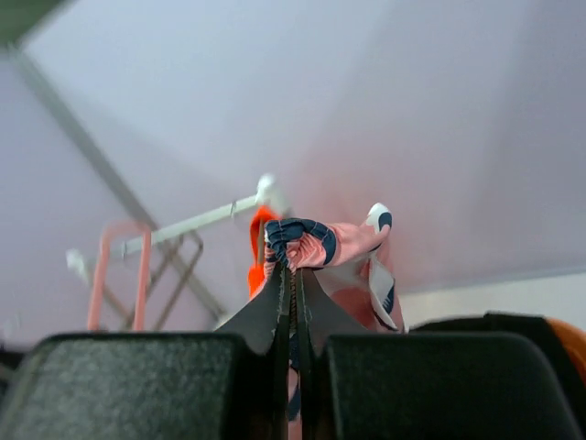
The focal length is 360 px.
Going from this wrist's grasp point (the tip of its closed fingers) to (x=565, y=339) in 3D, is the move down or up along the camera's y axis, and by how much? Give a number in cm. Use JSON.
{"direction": "down", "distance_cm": 15.0}

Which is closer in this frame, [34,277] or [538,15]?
[538,15]

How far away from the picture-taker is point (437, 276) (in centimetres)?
90.6

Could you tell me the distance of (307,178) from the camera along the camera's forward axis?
0.835 metres

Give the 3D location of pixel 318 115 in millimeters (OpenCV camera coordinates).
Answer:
(44, -222, 738)

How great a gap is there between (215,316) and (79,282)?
18.86 inches

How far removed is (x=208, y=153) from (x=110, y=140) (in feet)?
0.919

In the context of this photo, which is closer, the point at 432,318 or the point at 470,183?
the point at 470,183

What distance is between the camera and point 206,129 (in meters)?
0.823

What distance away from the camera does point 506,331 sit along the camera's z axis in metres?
0.558

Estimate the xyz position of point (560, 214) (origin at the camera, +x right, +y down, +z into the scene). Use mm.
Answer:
(540, -20, 725)

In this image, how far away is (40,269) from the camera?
31.61 inches

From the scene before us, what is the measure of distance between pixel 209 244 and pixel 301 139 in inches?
17.96

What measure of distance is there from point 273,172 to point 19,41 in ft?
2.111

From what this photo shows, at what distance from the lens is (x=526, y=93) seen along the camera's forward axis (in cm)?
61.9

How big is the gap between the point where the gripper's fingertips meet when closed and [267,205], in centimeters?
42.8

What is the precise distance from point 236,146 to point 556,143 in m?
0.641

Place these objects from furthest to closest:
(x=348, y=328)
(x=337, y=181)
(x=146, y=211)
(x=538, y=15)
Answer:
(x=146, y=211)
(x=337, y=181)
(x=538, y=15)
(x=348, y=328)

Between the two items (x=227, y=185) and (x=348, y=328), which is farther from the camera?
(x=227, y=185)

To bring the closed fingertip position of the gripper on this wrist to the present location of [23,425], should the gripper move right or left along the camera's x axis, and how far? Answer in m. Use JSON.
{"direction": "left", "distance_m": 0.021}

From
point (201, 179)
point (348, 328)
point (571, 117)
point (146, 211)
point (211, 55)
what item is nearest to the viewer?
point (348, 328)

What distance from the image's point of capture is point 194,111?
804 mm

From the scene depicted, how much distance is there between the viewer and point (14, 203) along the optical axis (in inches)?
30.61

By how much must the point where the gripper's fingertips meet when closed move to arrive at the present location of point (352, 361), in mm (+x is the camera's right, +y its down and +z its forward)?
(7, -7, -117)

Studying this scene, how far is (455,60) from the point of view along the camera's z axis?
2.026 feet

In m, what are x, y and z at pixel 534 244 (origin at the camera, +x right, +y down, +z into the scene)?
(0.523, 0.045, 0.781)

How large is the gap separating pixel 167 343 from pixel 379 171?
0.779 meters
